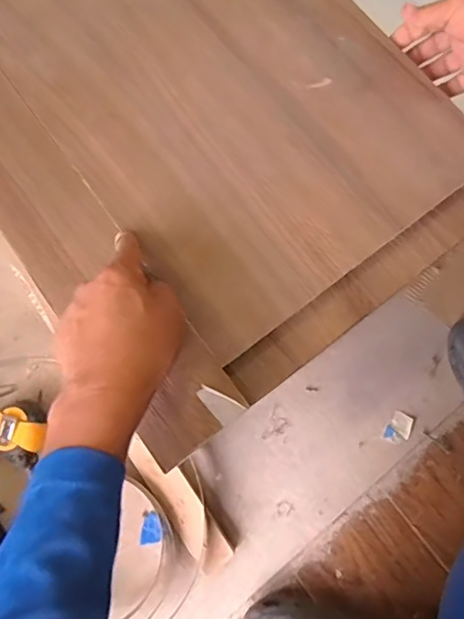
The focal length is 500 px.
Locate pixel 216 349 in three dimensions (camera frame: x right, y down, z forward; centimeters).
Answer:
(-1.2, 3.3, 43.1)

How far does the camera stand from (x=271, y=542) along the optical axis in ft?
2.082

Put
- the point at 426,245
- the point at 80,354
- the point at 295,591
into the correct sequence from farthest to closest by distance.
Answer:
the point at 295,591, the point at 426,245, the point at 80,354

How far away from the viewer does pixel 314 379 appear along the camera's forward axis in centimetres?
67.1

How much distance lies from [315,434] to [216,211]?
34.8 cm

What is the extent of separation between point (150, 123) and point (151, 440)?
0.947 ft

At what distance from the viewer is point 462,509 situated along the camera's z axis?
64.2 centimetres

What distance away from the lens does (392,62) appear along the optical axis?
0.477 m

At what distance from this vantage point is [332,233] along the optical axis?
44.7 cm

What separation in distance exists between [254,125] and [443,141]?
0.183m

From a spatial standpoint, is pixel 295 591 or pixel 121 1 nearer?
pixel 121 1

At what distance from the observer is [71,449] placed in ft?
0.975

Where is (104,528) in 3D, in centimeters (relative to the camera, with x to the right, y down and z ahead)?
(-6.8, 11.7, 28.4)

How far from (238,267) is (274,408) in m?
0.280

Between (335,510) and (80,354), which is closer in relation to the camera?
(80,354)

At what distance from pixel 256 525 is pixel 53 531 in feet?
1.366

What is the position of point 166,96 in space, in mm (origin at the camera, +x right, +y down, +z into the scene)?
(-64, -208, 477)

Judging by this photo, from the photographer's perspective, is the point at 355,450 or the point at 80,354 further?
the point at 355,450

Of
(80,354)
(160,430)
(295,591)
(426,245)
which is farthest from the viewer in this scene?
(295,591)

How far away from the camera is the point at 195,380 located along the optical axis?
42.6cm

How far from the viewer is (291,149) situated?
0.463 m

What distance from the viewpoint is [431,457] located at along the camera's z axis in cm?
65.7

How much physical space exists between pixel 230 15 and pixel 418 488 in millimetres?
604
